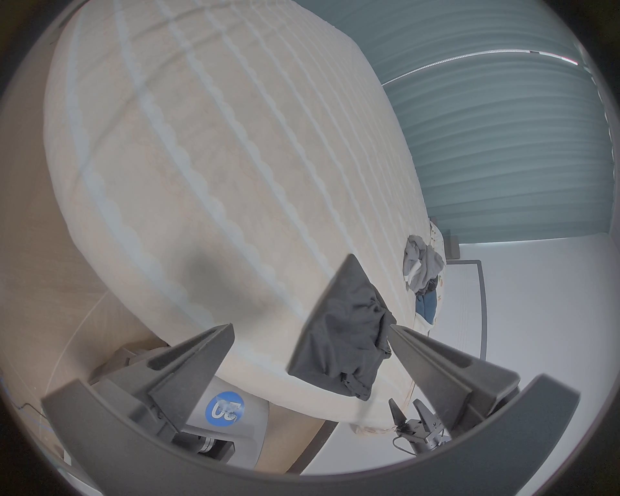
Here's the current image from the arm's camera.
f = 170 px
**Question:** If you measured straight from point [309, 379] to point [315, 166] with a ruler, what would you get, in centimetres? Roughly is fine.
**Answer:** Around 31 centimetres, point to point.

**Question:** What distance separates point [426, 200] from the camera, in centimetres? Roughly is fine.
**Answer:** It's roughly 141 centimetres from the lens.

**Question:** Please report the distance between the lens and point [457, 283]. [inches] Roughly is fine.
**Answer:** It's about 43 inches away.

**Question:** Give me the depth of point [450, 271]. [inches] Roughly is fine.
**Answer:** It's roughly 48 inches from the lens.

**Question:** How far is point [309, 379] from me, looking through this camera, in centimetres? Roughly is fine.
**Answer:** Around 20 centimetres.

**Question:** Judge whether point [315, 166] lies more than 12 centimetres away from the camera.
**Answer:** yes

